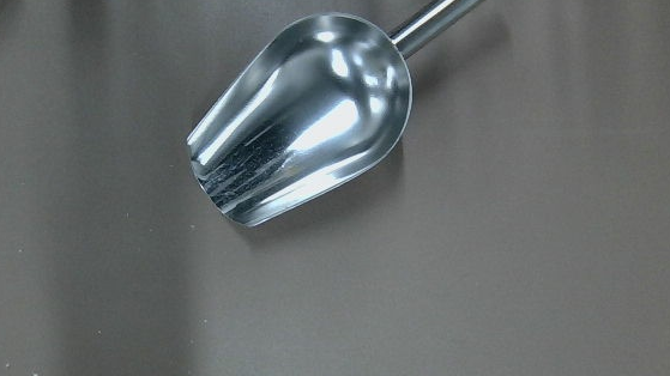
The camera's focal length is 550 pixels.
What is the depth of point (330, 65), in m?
0.34
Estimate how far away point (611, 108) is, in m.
0.37
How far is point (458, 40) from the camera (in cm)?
36.9
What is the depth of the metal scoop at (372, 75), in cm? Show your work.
Actual size ≈ 8.2 cm
Edge pixels: (313, 16), (410, 113)
Apparent size = √((410 − 313)² + (113 − 16)²) = 137 px
Depth = focal length × actual size ÷ apparent size = 550 × 8.2 ÷ 137 = 32.9 cm
